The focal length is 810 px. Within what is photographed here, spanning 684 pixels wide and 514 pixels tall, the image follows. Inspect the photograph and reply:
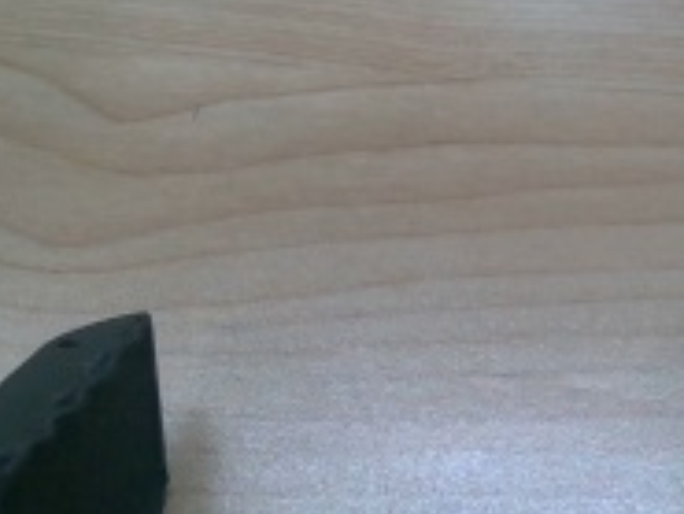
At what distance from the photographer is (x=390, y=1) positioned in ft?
0.487

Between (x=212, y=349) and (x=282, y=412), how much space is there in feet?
0.046

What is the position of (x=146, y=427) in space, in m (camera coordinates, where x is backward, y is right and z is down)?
(-0.086, -0.021, 0.018)

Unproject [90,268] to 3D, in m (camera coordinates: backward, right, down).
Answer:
(-0.123, -0.037, 0.002)

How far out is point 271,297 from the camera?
4.65 inches

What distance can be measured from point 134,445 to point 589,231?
73 mm

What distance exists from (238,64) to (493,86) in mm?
44

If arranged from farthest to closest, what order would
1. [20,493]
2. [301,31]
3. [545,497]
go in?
1. [301,31]
2. [545,497]
3. [20,493]

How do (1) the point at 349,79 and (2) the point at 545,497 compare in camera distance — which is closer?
(2) the point at 545,497

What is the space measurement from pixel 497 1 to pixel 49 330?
0.309ft

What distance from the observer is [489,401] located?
0.351ft

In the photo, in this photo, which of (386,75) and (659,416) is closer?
(659,416)

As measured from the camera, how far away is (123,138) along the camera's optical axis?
0.136 metres

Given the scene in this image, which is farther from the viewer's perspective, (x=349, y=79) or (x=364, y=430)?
(x=349, y=79)

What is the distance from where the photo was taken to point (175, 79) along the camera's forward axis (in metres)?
0.142

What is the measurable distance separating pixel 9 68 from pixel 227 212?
0.167ft

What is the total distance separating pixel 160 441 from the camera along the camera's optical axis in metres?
0.095

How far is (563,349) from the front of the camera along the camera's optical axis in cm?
11.0

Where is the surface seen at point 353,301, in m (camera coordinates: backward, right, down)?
(-0.117, 0.002, 0.007)

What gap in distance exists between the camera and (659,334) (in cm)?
11.0

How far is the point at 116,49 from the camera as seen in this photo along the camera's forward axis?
0.146 metres

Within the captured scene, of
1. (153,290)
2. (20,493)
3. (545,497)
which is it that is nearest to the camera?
(20,493)
